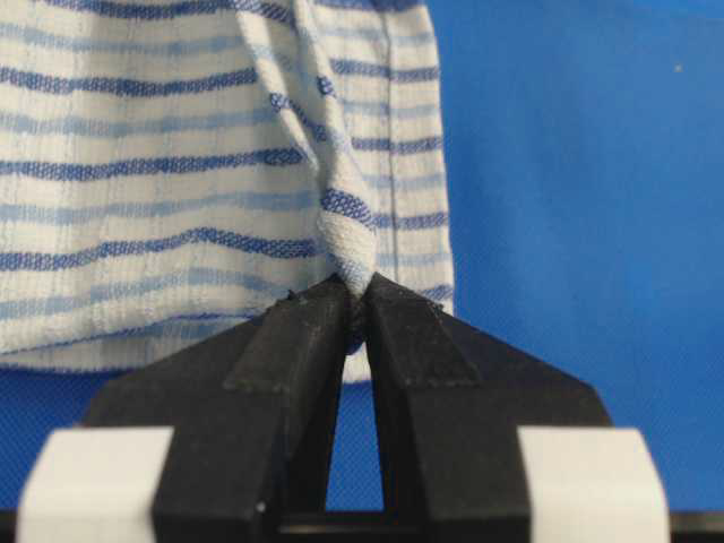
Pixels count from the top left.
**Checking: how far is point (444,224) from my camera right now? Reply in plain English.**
Point (444,224) appears at a camera distance of 0.230 m.

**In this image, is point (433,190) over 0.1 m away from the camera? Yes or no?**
yes

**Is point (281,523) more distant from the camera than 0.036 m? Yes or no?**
yes

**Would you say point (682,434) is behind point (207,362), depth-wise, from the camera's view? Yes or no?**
yes

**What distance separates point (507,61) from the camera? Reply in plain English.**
The distance between the lens and point (507,61) is 0.262 m.

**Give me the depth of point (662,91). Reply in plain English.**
Judging by eye, point (662,91) is 0.275 m from the camera.

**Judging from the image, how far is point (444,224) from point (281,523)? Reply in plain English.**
As the crow flies, point (444,224) to point (281,523) is 0.159 m.

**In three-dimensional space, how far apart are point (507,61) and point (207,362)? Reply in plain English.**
The real-world distance between point (507,61) and point (207,362) is approximately 0.200 m.

